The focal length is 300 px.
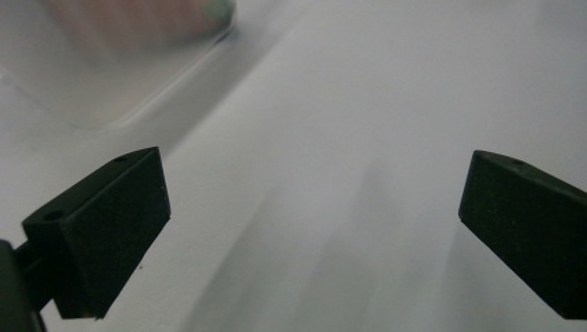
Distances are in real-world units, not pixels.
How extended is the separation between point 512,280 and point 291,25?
200 mm

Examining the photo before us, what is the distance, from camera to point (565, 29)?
20.2cm

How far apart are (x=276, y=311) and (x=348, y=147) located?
8.7cm

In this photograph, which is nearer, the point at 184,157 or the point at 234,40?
the point at 184,157

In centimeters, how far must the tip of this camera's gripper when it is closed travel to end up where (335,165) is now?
4.3

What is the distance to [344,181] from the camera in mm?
148

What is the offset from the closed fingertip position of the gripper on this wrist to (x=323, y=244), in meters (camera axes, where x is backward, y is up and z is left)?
(-0.020, -0.032, -0.003)

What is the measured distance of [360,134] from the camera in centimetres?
16.3

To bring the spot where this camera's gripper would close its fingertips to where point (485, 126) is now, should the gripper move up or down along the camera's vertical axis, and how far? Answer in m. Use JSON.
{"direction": "up", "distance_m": 0.024}

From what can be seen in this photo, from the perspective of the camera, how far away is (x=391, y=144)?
15.9cm

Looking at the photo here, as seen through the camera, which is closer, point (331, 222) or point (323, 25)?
point (331, 222)

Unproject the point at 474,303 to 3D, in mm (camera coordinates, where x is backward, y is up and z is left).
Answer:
(-116, -54, -70)

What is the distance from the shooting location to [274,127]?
16.8cm

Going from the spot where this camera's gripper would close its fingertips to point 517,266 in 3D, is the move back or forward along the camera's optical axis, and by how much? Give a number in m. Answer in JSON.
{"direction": "back", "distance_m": 0.037}

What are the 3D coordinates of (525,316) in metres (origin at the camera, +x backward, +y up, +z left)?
(-0.113, -0.057, -0.088)

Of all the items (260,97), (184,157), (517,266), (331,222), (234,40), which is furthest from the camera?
(234,40)

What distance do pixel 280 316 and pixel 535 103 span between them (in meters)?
0.179

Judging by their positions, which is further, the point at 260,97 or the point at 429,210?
the point at 260,97

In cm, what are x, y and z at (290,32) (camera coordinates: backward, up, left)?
(-21.4, 9.6, 0.3)

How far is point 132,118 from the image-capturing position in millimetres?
174

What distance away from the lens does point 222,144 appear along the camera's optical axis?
0.536 ft

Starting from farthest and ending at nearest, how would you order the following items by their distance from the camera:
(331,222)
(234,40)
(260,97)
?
(234,40), (260,97), (331,222)

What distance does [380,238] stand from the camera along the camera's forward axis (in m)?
0.132

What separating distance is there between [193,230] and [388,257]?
0.087 metres

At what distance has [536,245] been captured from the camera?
69 millimetres

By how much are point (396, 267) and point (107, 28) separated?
0.165m

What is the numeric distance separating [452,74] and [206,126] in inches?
6.00
